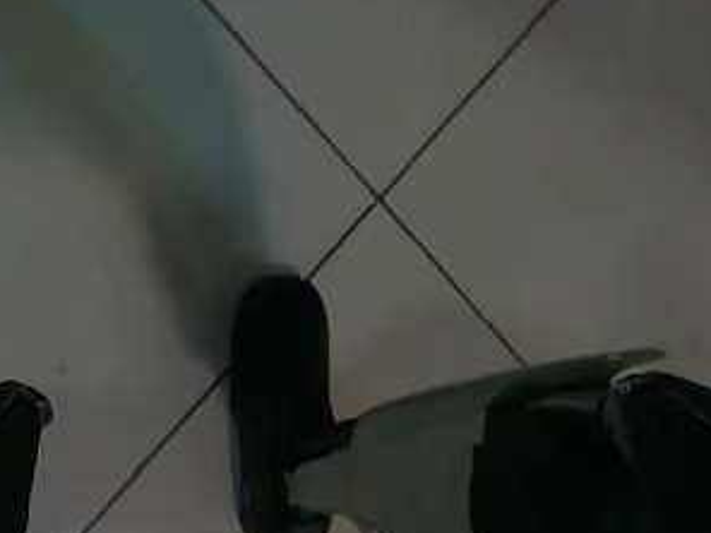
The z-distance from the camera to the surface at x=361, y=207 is 686 mm.
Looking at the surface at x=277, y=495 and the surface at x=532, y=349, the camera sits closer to the surface at x=277, y=495.
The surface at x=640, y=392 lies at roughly 113 mm from the camera.
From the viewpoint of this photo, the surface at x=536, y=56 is 754 mm away.
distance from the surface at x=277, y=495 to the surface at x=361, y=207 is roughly 205 mm
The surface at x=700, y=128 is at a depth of 857 mm.
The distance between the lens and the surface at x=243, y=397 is 620 mm.
